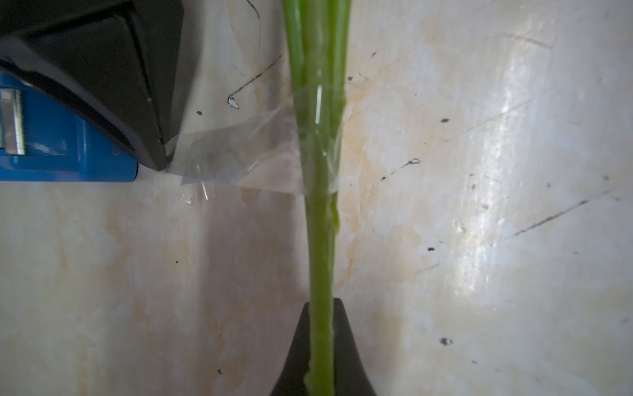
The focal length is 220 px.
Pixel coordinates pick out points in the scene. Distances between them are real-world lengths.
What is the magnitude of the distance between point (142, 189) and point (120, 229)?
3.1 cm

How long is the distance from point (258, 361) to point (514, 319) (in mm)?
125

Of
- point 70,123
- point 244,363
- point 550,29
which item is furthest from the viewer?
point 244,363

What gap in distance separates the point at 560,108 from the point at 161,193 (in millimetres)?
191

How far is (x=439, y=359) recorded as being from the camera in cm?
10.0

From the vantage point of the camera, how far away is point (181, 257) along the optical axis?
130 mm

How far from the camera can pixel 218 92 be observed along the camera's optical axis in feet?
0.376

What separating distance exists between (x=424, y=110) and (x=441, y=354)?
101 mm

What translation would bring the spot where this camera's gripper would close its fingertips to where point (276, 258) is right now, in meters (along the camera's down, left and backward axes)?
(-0.017, 0.023, -0.020)

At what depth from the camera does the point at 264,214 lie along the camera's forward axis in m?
0.114

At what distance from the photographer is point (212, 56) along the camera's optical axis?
0.373ft

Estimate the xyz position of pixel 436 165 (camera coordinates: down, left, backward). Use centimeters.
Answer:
(-1.0, -4.9, -9.3)

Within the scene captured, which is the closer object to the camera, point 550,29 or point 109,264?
point 550,29

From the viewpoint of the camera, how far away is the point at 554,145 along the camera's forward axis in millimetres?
83

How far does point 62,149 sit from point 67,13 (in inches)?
3.18

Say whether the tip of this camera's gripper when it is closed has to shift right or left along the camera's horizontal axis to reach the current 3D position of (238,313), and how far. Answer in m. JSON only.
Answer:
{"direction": "left", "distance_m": 0.046}

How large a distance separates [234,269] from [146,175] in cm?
7.5

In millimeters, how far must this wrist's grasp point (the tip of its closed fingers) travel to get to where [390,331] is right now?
36

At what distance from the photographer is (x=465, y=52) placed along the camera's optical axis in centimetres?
8.7

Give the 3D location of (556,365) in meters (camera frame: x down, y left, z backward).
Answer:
(0.066, -0.095, -0.089)

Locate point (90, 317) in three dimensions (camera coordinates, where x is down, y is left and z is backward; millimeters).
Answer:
(83, 159, -153)

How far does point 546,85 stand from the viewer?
3.23 inches

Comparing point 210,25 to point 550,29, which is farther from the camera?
point 210,25

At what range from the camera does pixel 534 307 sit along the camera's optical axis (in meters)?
0.089

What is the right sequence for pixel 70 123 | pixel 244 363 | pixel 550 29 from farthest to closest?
pixel 244 363
pixel 70 123
pixel 550 29

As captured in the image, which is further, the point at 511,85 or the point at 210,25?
the point at 210,25

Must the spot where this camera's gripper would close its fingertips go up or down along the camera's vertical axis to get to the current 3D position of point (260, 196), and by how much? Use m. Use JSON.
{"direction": "up", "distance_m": 0.047}
